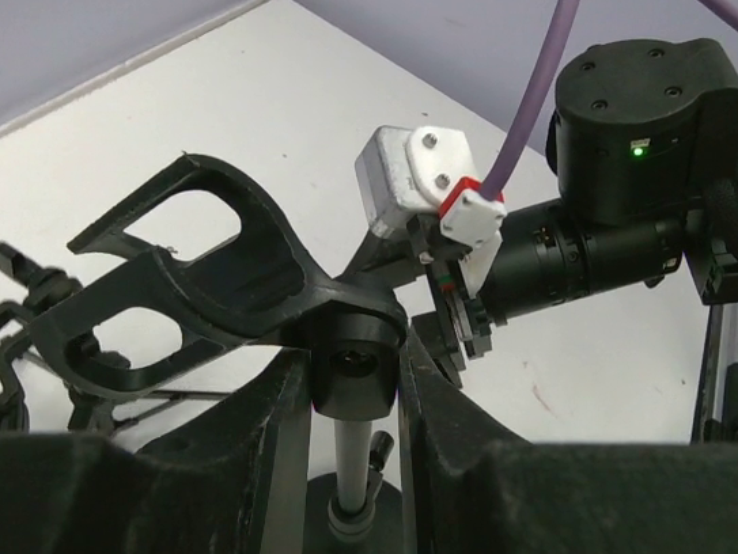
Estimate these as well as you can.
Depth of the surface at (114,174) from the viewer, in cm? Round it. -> The depth is 51 cm.
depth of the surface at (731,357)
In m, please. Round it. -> About 0.60 m from the camera.
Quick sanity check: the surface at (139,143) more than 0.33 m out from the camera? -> Yes.
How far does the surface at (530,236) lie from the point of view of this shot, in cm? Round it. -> Approximately 27 cm.
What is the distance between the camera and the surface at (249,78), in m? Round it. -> Approximately 0.64 m.
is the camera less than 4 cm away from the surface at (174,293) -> No.
